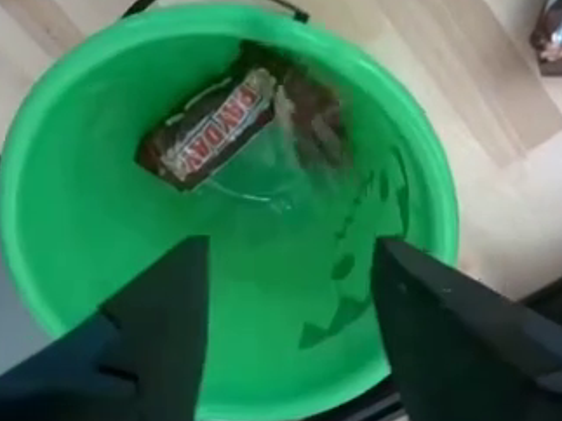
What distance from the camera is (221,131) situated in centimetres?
27.5

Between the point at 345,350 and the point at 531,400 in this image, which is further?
the point at 345,350

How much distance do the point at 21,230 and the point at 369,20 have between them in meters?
0.20

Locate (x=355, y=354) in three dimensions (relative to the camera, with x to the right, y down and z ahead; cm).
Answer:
(3.0, 5.9, 23.9)

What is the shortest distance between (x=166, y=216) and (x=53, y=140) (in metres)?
0.10

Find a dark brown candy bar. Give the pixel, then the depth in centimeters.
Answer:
[209, 131], 27.7 centimeters

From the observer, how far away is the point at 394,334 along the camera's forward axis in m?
0.10

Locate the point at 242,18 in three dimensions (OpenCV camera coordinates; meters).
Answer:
(-0.012, -0.059, 0.168)

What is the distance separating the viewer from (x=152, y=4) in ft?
0.98

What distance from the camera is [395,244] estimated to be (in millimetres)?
104

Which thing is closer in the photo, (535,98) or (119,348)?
(119,348)

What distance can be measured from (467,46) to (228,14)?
17.5cm

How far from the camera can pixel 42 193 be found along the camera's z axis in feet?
0.72

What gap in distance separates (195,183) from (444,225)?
14.7 centimetres

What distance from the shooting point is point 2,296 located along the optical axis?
4.708ft

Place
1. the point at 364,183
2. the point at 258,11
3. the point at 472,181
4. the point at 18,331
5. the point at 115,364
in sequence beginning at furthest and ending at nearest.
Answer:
the point at 18,331 → the point at 472,181 → the point at 364,183 → the point at 258,11 → the point at 115,364

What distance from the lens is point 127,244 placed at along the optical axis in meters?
0.28

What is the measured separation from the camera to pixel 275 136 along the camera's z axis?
0.30 meters
